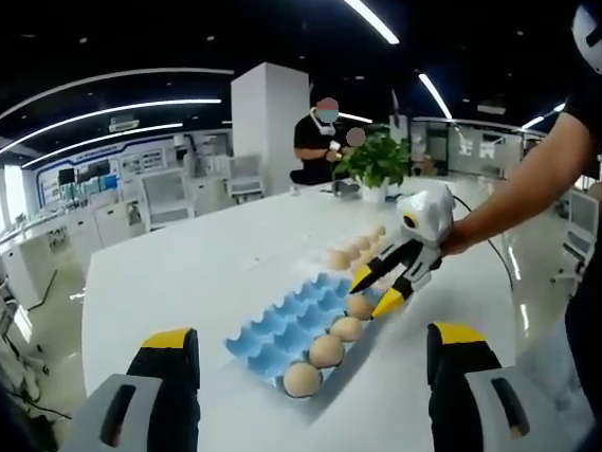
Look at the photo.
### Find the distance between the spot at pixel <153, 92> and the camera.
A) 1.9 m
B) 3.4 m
B) 3.4 m

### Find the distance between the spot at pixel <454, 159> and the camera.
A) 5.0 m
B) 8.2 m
A) 5.0 m

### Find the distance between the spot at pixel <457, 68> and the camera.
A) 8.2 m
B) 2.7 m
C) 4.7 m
B) 2.7 m

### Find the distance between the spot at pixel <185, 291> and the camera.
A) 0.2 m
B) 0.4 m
B) 0.4 m

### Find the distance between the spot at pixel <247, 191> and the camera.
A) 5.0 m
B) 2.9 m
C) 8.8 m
B) 2.9 m

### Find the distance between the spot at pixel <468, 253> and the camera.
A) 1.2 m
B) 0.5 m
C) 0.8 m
B) 0.5 m

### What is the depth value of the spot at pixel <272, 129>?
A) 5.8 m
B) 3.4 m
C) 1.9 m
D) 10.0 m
B) 3.4 m

